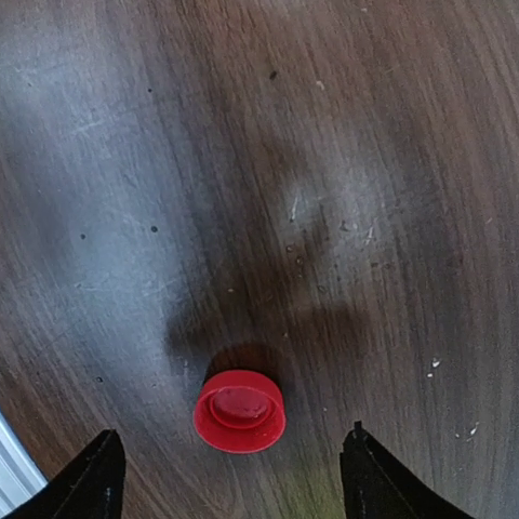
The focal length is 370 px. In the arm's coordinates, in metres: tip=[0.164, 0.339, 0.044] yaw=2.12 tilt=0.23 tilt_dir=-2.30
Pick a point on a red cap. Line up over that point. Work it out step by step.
Red cap: pixel (239, 416)
Spot straight below the gripper: (238, 399)
Offset right in the picture ≈ 0.001 m
Offset up in the picture ≈ -0.009 m
Picture right, in the arm's axes = (cos(yaw), sin(yaw)) = (cos(2.12), sin(2.12)) = (-0.522, 0.853)
Picture up, in the arm's axes = (-sin(yaw), cos(yaw)) = (-0.853, -0.522)
Move = offset right · picture right + offset up · picture up = 0.001 · (-0.522, 0.853) + (-0.009) · (-0.853, -0.522) = (0.007, 0.006) m
New position = tip + move = (0.164, 0.339) + (0.007, 0.006) = (0.171, 0.345) m
Length of the move = √(0.007² + 0.006²) = 0.009 m
Lined up before the move (within 0.02 m)? 0.009 < 0.02, so yes
